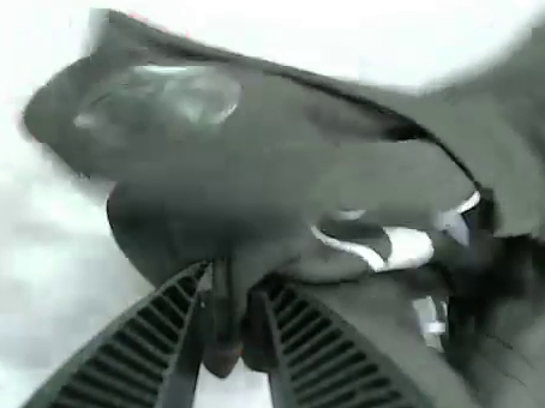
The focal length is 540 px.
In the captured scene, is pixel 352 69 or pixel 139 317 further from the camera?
pixel 352 69

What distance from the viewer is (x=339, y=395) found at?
0.088 m

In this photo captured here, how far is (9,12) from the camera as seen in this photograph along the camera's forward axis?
0.941ft

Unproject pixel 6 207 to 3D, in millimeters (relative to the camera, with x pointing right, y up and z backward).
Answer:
(-140, -2, -285)

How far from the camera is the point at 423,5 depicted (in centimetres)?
25.1

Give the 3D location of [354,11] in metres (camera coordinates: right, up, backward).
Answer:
(0.039, 0.091, -0.256)

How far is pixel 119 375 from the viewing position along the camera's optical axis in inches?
3.65

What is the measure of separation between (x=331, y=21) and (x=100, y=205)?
0.482 feet

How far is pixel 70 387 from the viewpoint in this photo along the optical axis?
0.286ft

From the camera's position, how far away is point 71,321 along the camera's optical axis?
10.86 inches

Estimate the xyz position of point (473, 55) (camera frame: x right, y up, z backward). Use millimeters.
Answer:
(91, 67, -247)

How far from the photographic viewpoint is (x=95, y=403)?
0.087m

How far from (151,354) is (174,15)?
0.213 m

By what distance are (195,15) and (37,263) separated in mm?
151

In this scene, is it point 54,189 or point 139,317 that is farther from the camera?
point 54,189

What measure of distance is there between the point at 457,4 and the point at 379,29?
36 millimetres

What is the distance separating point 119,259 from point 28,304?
0.055 metres

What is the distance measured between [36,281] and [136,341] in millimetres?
205

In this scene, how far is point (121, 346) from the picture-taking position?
0.099m

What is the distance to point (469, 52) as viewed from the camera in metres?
0.247
